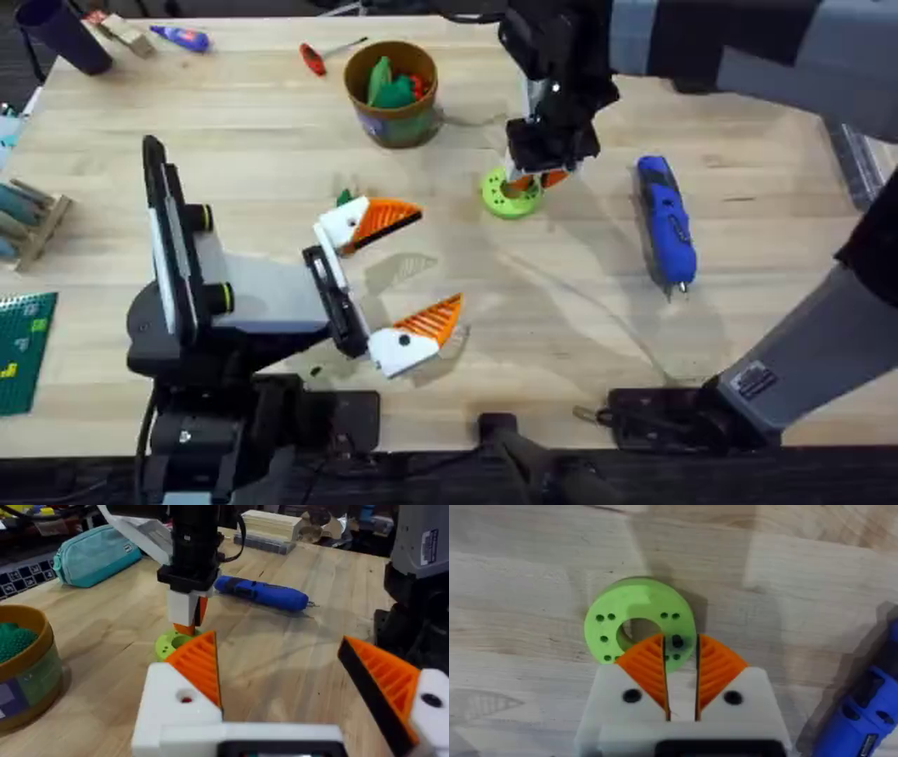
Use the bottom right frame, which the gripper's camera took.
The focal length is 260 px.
### how far away is the green disc at (613, 625) from the camera in this shot
Measure in mm. Digits only.
196

### Say the depth of pixel (627, 549). Measure in mm. Digits only.
186

### Which one is closer up, the small black screw at (677, 641) or pixel (683, 678)?
small black screw at (677, 641)

### I want to know how far the green disc at (613, 625) is from pixel (627, 549). Measure in mm. Digits only.
57

### Range to pixel (726, 597) (mm)? Digits only.
207

